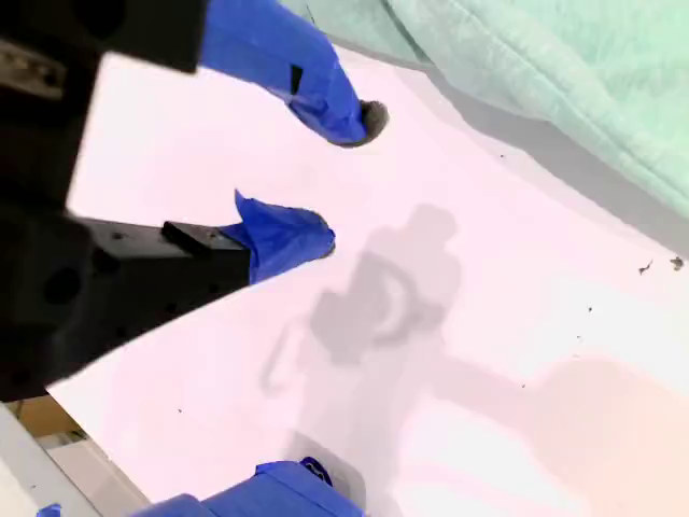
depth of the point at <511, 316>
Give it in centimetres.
Roughly 15.5 cm from the viewpoint.
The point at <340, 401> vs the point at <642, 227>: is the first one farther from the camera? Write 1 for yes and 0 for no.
1
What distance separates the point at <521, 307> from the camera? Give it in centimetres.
It's roughly 15.4 cm from the lens.
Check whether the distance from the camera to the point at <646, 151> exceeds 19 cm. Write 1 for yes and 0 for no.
0
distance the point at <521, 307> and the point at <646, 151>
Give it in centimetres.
Around 6.3 cm.
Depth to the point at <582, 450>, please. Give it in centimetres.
It's roughly 14.6 cm from the lens.
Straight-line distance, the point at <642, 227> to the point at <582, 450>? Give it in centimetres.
Around 7.8 cm, point to point.
